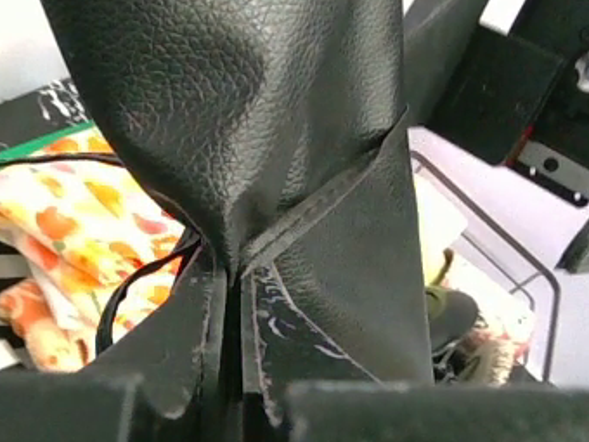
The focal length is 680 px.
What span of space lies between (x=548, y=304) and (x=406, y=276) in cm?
78.6

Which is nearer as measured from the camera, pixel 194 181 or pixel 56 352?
pixel 194 181

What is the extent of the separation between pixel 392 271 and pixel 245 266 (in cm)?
5.3

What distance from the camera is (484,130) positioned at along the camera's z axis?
11.03 inches

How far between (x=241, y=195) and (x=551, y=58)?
0.184 meters

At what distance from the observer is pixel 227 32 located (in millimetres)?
117

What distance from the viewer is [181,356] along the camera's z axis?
8.6cm

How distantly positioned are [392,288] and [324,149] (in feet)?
0.146

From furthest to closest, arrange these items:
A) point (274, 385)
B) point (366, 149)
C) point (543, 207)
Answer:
point (543, 207) → point (366, 149) → point (274, 385)

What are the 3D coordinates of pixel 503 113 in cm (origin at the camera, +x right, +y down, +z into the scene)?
(8.3, -4.3, 27.5)

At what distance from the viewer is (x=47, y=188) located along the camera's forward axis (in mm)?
474

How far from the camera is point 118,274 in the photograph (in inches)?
17.72

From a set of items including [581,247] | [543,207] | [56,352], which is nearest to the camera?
[581,247]

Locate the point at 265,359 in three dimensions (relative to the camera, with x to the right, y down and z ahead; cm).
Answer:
(-0.4, 1.7, 8.6)

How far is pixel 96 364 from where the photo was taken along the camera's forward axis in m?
0.082

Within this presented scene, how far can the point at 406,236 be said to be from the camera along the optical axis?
0.171 m

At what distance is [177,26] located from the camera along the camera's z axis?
113 millimetres

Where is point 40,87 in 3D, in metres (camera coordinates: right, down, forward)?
(-0.264, -0.138, 0.675)

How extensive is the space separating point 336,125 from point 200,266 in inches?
1.71

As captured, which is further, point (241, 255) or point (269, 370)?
point (241, 255)

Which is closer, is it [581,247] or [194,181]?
[194,181]

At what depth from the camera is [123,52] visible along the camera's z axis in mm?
111

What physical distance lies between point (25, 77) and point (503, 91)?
50.7 cm
